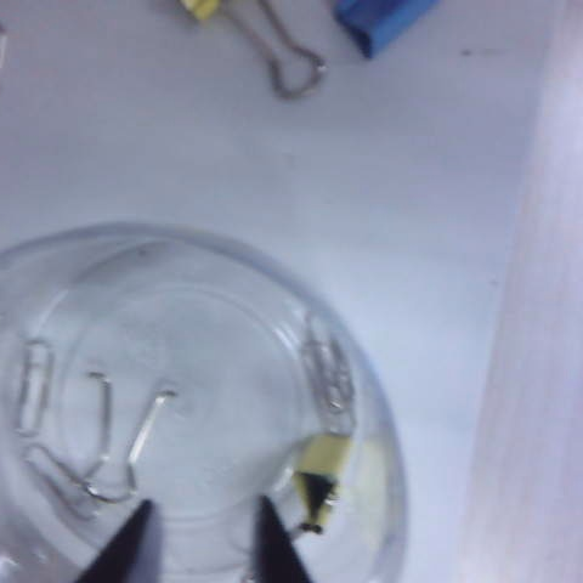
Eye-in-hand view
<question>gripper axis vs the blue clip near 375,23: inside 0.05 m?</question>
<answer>no</answer>
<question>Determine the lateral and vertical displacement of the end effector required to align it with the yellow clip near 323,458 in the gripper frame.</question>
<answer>0.025 m right and 0.029 m down</answer>
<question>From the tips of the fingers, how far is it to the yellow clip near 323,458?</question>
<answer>approx. 0.056 m</answer>
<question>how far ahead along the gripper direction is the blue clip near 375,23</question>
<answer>approx. 0.094 m</answer>
